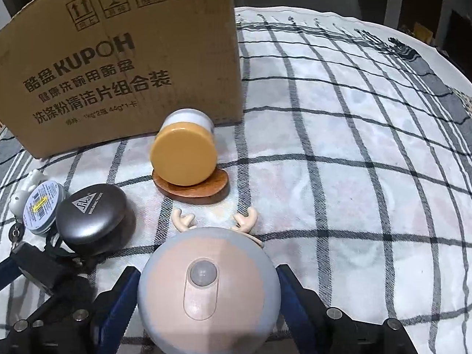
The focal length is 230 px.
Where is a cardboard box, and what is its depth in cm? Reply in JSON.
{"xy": [130, 40], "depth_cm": 10.0}
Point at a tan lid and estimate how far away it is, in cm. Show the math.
Position in the image: (183, 153)
Opposite edges: (150, 153), (216, 153)
Apparent size = 216 − 150 = 66 px
Real size ≈ 3.9 cm
Depth = focal length × real size / apparent size = 230 × 3.9 / 66 = 13.6 cm
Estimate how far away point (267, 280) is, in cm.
9.4
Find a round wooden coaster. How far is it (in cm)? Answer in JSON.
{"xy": [213, 189], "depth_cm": 13.9}
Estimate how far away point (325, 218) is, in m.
0.129
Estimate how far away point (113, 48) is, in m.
0.103
